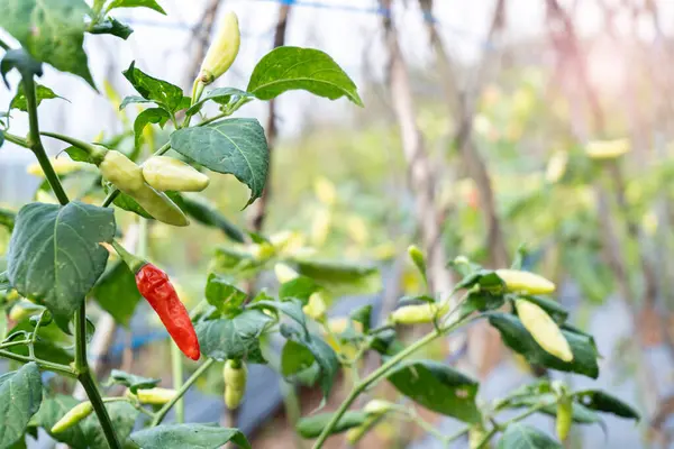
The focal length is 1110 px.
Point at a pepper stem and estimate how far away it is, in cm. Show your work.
Pixel: (81, 145)
Endpoints: (42, 131), (103, 157)
Apparent span = sqrt((103 - 42)**2 + (157 - 131)**2) = 66 px
Physical span ~ 2.5 cm
Depth = focal length * physical span / apparent span = 1110 * 2.5 / 66 = 42.0 cm
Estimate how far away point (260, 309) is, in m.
0.539
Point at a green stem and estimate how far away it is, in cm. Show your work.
Pixel: (37, 140)
Endpoints: (23, 78), (62, 204)
Apparent span = sqrt((62 - 23)**2 + (204 - 78)**2) = 132 px
Physical span ~ 4.7 cm
Depth = focal length * physical span / apparent span = 1110 * 4.7 / 132 = 39.5 cm
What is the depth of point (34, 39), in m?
0.363
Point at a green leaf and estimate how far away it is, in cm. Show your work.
Pixel: (58, 254)
Endpoints: (39, 302), (80, 202)
Apparent span = sqrt((80 - 39)**2 + (302 - 202)**2) = 108 px
Physical span ~ 3.8 cm
Depth = focal length * physical span / apparent span = 1110 * 3.8 / 108 = 39.1 cm
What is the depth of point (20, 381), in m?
0.445
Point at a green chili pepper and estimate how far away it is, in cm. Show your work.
Pixel: (173, 175)
Endpoints: (143, 167), (208, 183)
Apparent span = sqrt((208 - 143)**2 + (183 - 167)**2) = 67 px
Physical span ~ 2.5 cm
Depth = focal length * physical span / apparent span = 1110 * 2.5 / 67 = 41.4 cm
